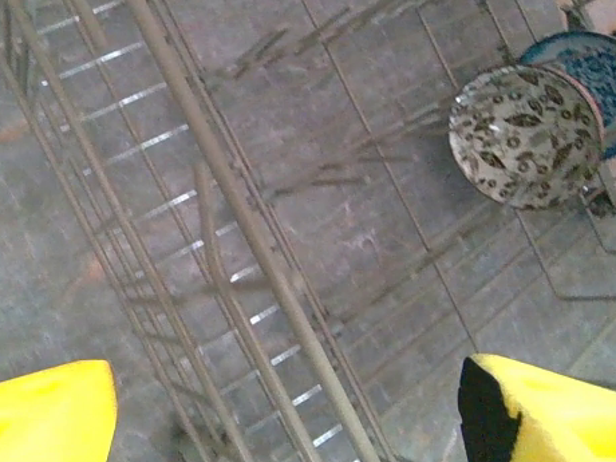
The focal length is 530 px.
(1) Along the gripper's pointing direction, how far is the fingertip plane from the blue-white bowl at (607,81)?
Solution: 0.343 m
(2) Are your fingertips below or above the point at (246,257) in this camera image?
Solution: Below
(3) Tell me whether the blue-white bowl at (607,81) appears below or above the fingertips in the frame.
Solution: Above
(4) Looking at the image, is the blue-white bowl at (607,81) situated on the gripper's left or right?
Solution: Right
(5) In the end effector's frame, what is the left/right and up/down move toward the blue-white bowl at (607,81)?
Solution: Right 0.253 m and down 0.031 m
